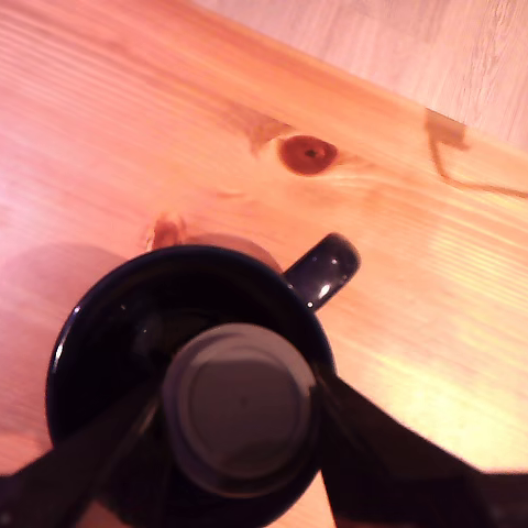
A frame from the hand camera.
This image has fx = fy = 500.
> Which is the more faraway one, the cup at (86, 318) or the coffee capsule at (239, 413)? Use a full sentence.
For the cup at (86, 318) versus the coffee capsule at (239, 413), the deeper object is the cup.
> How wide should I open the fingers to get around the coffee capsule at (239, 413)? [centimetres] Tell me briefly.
The coffee capsule at (239, 413) is approximately 3.2 cm in width.
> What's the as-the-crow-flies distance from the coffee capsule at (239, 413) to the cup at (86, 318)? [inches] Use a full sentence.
From the coffee capsule at (239, 413) to the cup at (86, 318) it is 2.4 in.
